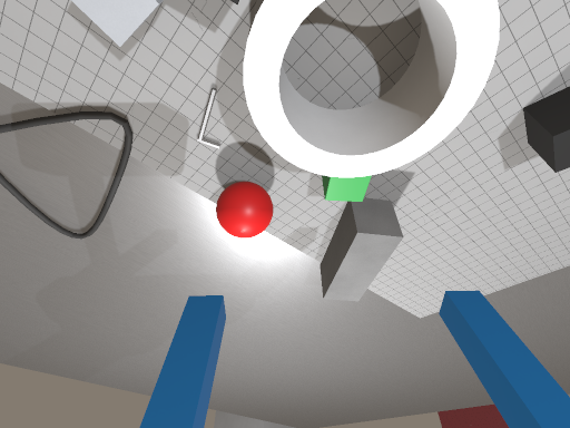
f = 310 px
**Question:** The hex key at pixel x=206, y=118 and the spot at pixel x=12, y=263: which one is nearer to the camera?
**Answer:** hex key at pixel x=206, y=118

**Question:** Estimate the depth separation of the ball at pixel x=244, y=210 relative to the spot at pixel x=379, y=32. Use mm. Digits only.
**Answer:** 48

**Question:** What's the distance between the hex key at pixel x=206, y=118 and the block at pixel x=359, y=249, in mm? Digits only.
**Answer:** 147

**Question:** Is the spot at pixel x=503, y=56 nearer to the camera than the spot at pixel x=146, y=191, or the other way round?
**Answer:** spot at pixel x=503, y=56

